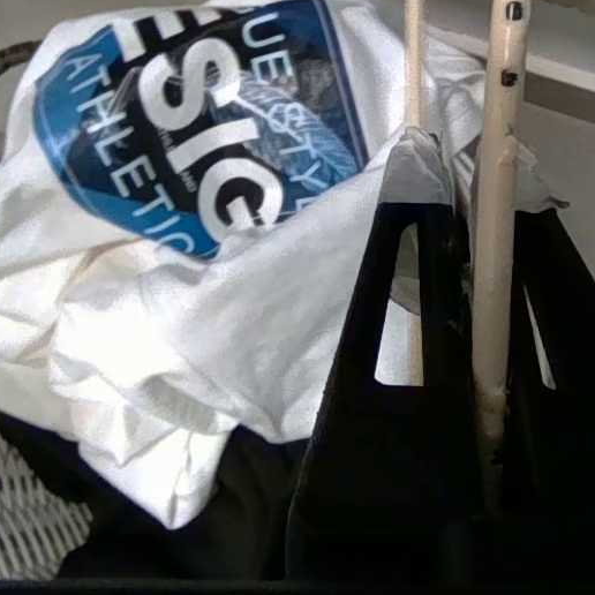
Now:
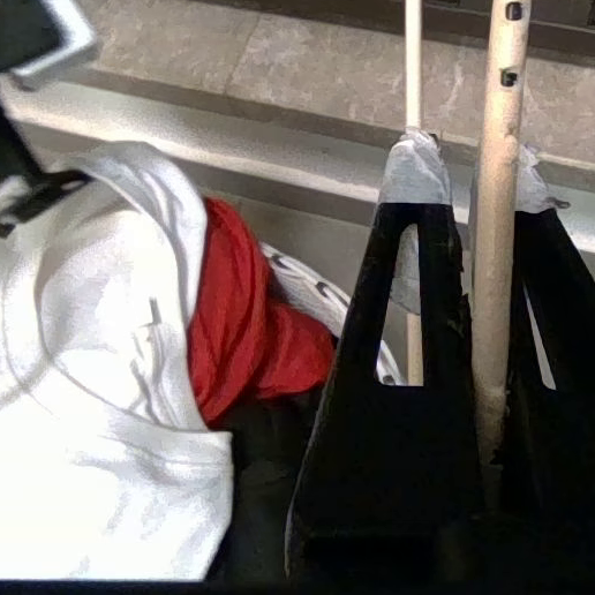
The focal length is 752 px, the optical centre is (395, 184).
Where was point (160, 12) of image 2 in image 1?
out of view
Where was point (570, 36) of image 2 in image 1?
out of view
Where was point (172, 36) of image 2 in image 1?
out of view
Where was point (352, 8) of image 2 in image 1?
out of view
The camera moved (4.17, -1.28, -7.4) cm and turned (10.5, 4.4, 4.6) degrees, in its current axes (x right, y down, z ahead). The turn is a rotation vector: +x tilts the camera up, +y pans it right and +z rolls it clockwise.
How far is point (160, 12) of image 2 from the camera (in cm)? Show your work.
Match in image 1: out of view, so can't triangulate
Depth by eye ≈ 70.9 cm
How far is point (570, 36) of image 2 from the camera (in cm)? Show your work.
Match in image 1: out of view, so can't triangulate
Depth by eye ≈ 58.1 cm
